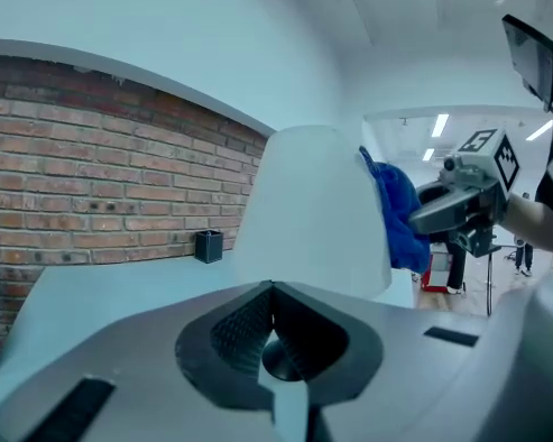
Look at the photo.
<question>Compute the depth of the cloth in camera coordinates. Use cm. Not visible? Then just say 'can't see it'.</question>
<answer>16.2 centimetres</answer>
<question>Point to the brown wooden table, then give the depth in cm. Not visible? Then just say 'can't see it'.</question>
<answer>can't see it</answer>
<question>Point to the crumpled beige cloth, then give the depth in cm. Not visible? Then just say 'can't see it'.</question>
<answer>can't see it</answer>
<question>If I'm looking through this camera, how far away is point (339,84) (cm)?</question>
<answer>155.9 centimetres</answer>
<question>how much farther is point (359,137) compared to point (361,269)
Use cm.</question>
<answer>150.3 centimetres</answer>
